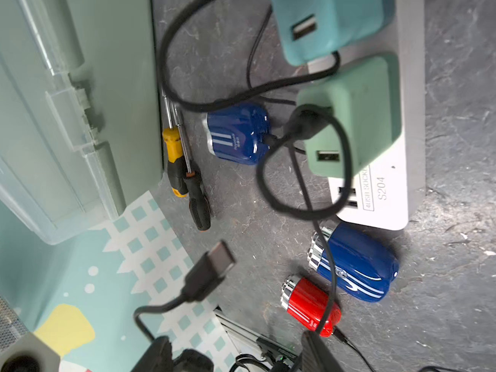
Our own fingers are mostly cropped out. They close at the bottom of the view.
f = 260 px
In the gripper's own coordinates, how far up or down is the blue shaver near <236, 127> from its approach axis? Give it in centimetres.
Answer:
5.0 cm up
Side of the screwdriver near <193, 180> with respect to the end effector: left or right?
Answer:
Left
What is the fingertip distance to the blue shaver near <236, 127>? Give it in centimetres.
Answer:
18.0 cm
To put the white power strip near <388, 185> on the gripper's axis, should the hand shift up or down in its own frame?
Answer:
Up
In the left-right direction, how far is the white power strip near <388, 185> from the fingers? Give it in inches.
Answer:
3.6 in right
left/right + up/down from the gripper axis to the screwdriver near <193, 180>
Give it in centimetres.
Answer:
6.3 cm left; 4.0 cm down
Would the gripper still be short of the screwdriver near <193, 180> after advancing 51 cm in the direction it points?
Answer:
No
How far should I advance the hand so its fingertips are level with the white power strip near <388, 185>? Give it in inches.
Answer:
3.2 in
